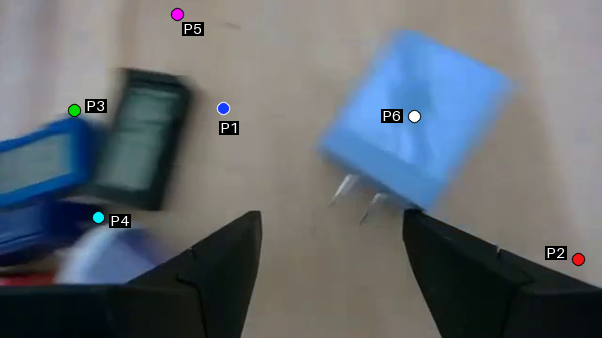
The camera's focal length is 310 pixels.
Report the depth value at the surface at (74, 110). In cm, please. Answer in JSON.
{"result_cm": 16.3}
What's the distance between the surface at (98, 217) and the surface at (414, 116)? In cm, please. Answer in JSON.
{"result_cm": 14.1}
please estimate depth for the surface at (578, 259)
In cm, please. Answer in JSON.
{"result_cm": 11.2}
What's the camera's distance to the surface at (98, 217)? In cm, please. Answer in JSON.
{"result_cm": 13.6}
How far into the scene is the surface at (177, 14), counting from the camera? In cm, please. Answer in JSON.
{"result_cm": 16.5}
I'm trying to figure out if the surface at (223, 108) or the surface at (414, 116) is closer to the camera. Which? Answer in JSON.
{"result": "surface at (414, 116)"}
